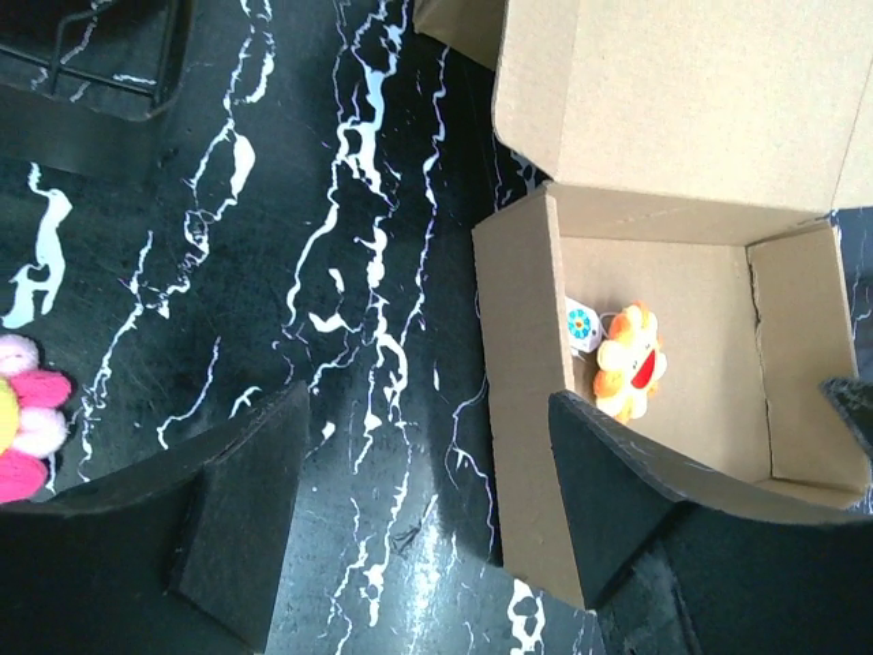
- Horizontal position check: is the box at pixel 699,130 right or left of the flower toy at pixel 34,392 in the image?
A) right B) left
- A
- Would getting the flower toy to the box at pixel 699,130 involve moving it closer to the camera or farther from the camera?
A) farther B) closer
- A
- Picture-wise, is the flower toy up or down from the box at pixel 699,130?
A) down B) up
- A
